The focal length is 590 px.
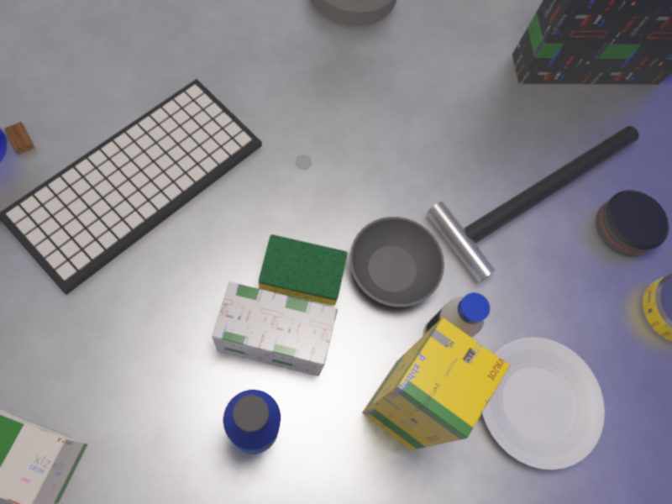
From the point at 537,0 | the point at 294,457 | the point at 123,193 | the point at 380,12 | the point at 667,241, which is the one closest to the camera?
the point at 294,457

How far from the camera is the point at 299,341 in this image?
0.614 metres

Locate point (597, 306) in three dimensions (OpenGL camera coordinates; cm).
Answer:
(33.1, -6.9, -74.7)

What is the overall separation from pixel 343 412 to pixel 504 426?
7.24 inches

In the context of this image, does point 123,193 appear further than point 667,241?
No

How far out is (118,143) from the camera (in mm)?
738

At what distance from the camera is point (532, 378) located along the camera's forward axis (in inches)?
27.53

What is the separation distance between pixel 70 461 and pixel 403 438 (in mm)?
341

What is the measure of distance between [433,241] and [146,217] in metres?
0.347

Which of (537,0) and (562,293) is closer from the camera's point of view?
(562,293)

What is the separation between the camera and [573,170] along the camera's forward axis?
2.581ft

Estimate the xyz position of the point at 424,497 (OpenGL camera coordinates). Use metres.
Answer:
(0.096, -0.267, -0.642)

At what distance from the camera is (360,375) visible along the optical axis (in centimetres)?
68.3

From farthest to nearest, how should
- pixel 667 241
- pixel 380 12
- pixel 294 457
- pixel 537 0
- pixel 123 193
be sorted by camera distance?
pixel 537 0 → pixel 380 12 → pixel 667 241 → pixel 123 193 → pixel 294 457

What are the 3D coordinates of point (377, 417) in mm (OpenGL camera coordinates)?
(44, -176, -629)

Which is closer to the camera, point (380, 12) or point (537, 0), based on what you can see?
point (380, 12)

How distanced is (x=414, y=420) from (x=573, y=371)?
265mm

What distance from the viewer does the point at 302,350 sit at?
0.611 meters

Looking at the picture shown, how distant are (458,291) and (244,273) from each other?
10.43 inches

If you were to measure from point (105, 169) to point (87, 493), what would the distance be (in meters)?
0.370

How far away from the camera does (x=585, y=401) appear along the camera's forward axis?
27.11 inches

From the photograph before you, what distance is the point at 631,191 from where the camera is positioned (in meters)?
0.773

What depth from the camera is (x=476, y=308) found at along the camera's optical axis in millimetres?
592
